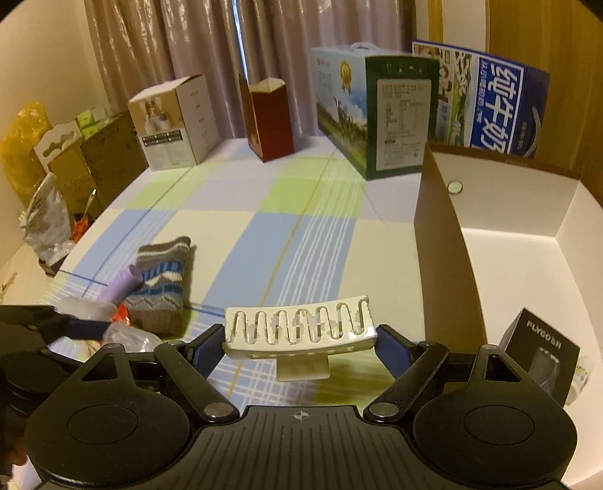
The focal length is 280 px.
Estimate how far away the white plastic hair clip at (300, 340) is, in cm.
13.1
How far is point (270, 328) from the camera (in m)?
0.13
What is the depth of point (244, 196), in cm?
43.8
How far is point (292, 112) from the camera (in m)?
1.28
